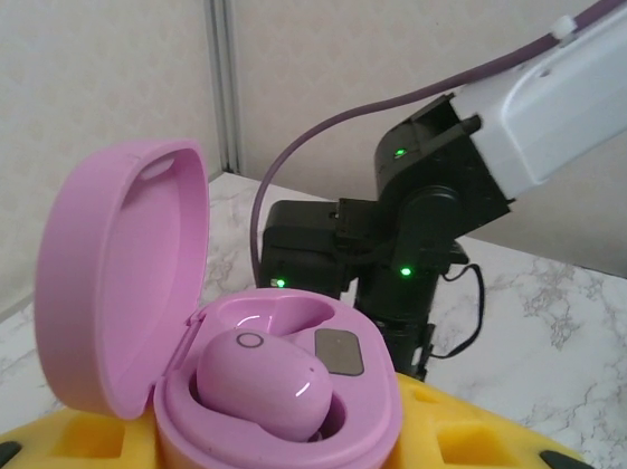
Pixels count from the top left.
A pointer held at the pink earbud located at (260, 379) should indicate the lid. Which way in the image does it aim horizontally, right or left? left
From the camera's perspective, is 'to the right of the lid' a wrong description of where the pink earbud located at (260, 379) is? no
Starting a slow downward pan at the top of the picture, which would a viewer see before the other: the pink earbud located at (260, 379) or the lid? the lid
